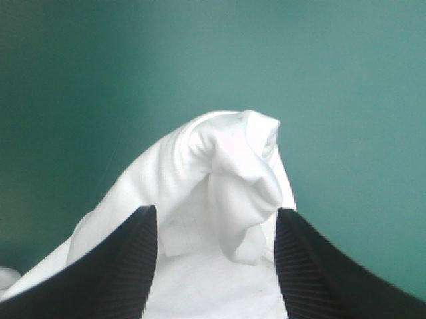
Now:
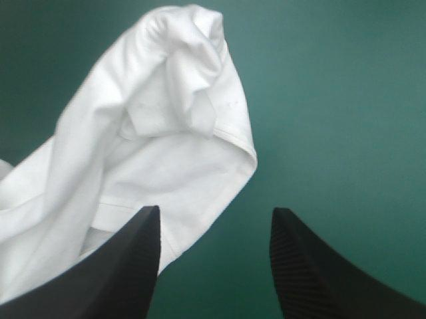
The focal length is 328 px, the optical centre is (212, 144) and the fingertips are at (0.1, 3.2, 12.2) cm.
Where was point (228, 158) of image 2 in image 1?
[272, 278]
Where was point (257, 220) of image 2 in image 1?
out of view
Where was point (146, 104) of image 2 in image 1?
[179, 221]
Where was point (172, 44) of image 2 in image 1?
[220, 169]
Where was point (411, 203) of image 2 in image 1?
out of view
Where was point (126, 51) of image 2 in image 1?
[160, 166]
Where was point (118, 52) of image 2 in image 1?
[150, 165]
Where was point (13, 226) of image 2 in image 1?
out of view
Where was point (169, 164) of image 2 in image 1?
[201, 284]
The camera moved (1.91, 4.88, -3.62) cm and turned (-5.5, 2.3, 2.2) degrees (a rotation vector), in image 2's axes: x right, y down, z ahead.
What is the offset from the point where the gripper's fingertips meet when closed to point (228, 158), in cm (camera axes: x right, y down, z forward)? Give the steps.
Match in image 1: (272, 278)
Lens distortion: small
Corrected for the turn = (272, 278) rotated by (5.5, -2.3, -2.2) degrees = (261, 240)
Disparity in y = 240 - 158 = 82 px
Pixels from centre = 240 - 144 = 96 px
Depth = (focal length × move down - pixels from centre × move ahead) / disparity = (328 × 4.88 - 96 × (-3.62)) / 82 = (1600.64 - (-347.52)) / 82 = 1948.16 / 82 = 23.8 cm
Right of the camera = (x - centre x) × depth / focal length = (228 - 212) × 23.8 / 328 = 1.2 cm
Down from the camera = (y - centre y) × depth / focal length = (158 - 144) × 23.8 / 328 = 1.0 cm
From the fingertips = (right, down, depth) - fingertips = (1.2, 1.0, 23.8) - (0.1, 3.2, 12.2) = (1.1, -2.2, 11.6) cm
If I closed now, would that point be between the fingertips? no
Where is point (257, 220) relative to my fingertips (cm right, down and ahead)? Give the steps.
Match in image 1: out of view, so can't triangulate
Estimated depth ≈ 24.8 cm
Right of the camera = (x - centre x) × depth / focal length = (257 - 212) × 24.8 / 328 = 3.4 cm
Down from the camera = (y - centre y) × depth / focal length = (220 - 144) × 24.8 / 328 = 5.7 cm
From the fingertips = (right, down, depth) - fingertips = (3.4, 5.7, 24.8) - (0.1, 3.2, 12.2) = (3.3, 2.5, 12.6) cm
If I closed now, would that point be between the fingertips? no
